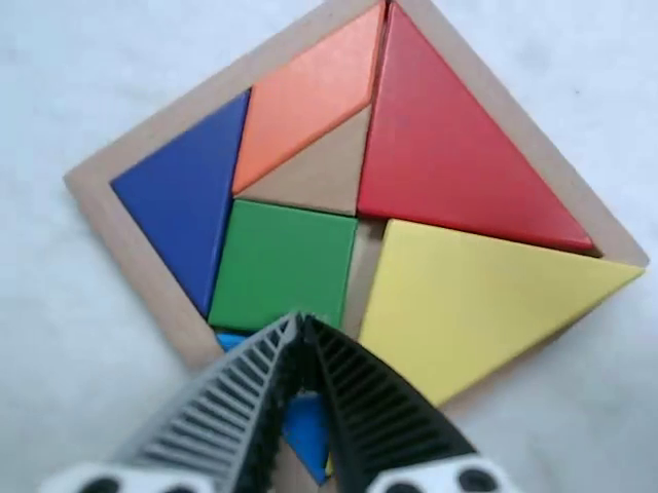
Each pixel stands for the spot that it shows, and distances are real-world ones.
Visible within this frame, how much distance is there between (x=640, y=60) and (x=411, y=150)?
77 millimetres

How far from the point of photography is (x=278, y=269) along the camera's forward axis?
13.3 centimetres

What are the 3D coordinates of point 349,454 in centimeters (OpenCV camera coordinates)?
(0.4, 3.7, 8.5)

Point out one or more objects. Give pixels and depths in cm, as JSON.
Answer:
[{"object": "square wooden tray", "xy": [146, 261], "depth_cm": 13.5}, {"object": "large yellow triangle", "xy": [473, 308], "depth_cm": 12.8}, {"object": "green square", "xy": [282, 261], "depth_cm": 13.3}]

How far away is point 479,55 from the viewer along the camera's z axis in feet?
0.481

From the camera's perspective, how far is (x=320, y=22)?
0.485ft

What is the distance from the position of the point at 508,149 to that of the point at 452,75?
0.094ft

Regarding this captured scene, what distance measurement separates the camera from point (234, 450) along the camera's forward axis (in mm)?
84

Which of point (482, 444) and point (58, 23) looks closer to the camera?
point (482, 444)

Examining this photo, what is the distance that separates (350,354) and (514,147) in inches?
3.12

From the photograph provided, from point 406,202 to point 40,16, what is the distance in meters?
0.138

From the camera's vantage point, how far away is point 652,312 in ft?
0.427

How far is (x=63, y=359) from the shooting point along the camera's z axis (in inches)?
5.29

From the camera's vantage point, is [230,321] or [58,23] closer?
[230,321]

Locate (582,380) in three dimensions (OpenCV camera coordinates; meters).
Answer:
(0.070, 0.036, 0.128)

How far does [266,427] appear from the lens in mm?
94

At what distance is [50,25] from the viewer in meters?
0.155
